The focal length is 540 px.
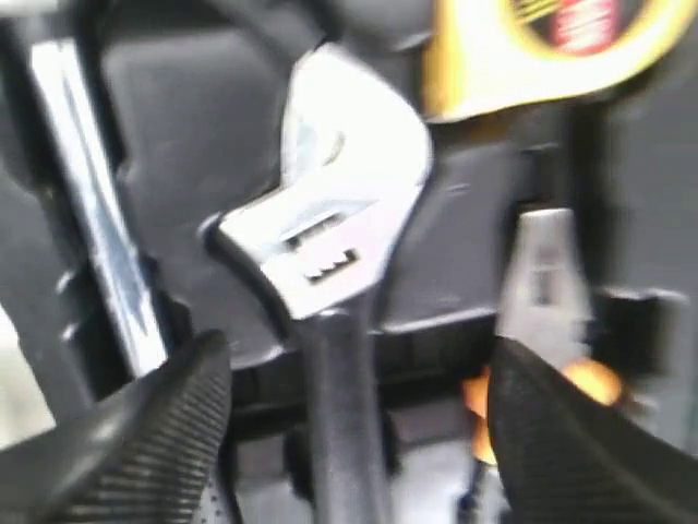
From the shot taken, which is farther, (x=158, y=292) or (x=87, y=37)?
(x=158, y=292)

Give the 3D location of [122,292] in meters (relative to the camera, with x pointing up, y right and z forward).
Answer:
(-0.013, -0.055, 0.132)

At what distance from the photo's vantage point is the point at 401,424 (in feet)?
0.54

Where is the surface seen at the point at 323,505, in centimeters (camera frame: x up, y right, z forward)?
(-8.1, -0.7, 16.6)

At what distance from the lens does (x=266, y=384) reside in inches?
6.55

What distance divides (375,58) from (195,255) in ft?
0.21

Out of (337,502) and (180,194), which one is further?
(337,502)

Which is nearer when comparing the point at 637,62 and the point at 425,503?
the point at 637,62

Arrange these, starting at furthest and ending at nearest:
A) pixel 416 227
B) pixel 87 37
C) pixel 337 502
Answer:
pixel 337 502, pixel 416 227, pixel 87 37

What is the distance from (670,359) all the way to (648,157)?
66mm

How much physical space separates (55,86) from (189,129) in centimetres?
2.8

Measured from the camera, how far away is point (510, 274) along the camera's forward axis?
0.15 m

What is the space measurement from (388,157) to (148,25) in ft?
0.20

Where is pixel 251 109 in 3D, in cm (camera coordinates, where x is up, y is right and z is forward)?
(2.9, -2.2, 12.1)

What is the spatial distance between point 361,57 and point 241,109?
3.1cm

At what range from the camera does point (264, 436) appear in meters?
0.16

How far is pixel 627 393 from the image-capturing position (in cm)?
16.9

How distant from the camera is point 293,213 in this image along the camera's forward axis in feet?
0.43

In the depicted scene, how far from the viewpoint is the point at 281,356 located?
162mm

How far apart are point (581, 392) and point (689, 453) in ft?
0.40

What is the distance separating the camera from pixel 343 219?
0.436 feet

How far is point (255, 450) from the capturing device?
0.16 m

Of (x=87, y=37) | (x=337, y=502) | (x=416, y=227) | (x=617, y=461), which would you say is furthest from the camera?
(x=337, y=502)
